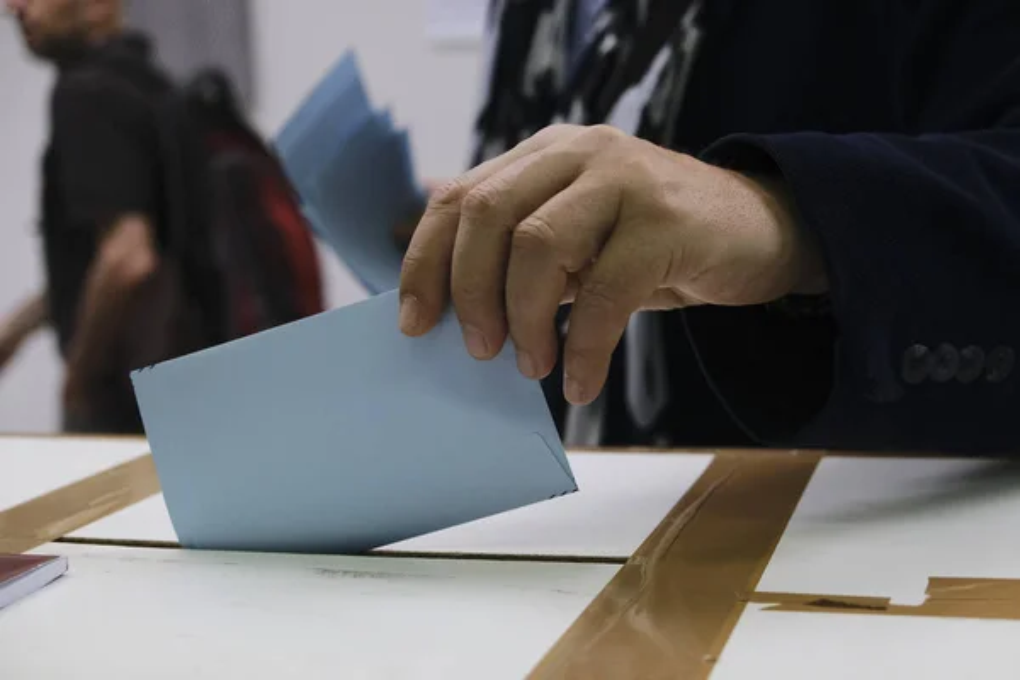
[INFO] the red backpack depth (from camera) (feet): 9.8
